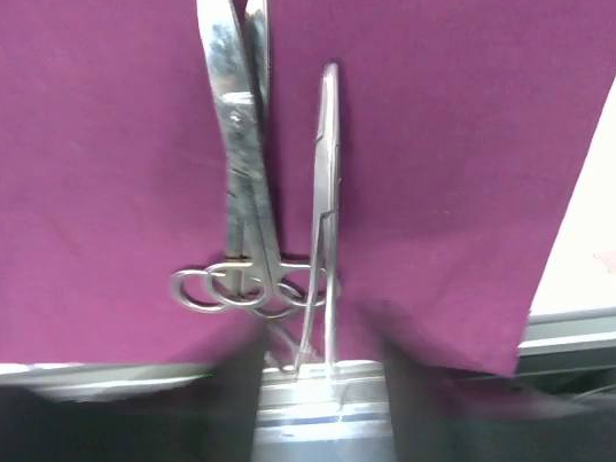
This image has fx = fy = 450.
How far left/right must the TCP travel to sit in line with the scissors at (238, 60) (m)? 0.021 metres left
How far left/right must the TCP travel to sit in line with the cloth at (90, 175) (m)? 0.076 metres left
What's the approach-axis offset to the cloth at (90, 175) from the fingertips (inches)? Approx. 1.3 inches
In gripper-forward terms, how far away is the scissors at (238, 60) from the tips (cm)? Approx. 2.8 centimetres
